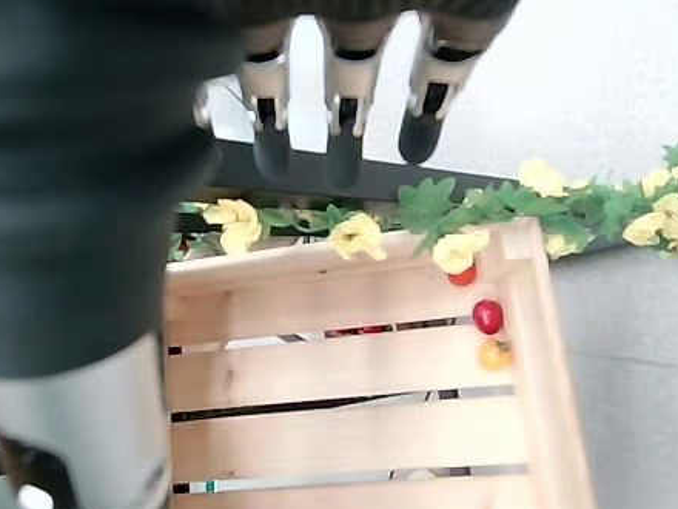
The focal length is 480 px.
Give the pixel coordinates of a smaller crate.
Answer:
[349,446]

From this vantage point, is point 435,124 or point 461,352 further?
point 461,352

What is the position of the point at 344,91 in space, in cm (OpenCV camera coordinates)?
(0.1, -5.0, 15.5)

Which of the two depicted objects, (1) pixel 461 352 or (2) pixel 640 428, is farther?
(2) pixel 640 428

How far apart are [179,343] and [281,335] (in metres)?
0.113

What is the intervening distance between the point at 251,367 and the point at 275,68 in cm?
38.3

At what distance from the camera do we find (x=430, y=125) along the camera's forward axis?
0.166m

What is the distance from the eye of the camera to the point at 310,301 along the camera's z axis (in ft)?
1.613

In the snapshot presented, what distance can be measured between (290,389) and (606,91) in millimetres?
637

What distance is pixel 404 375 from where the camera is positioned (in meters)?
0.461

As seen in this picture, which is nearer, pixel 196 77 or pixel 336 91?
pixel 196 77

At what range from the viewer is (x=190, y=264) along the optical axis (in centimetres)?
38.4

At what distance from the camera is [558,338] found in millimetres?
341

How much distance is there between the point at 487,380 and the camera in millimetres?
452

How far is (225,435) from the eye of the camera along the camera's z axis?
457 millimetres

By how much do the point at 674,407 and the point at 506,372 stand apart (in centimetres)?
31.8

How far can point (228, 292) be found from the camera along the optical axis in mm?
509

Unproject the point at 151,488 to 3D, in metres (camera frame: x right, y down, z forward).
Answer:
(-0.028, 0.035, 0.069)
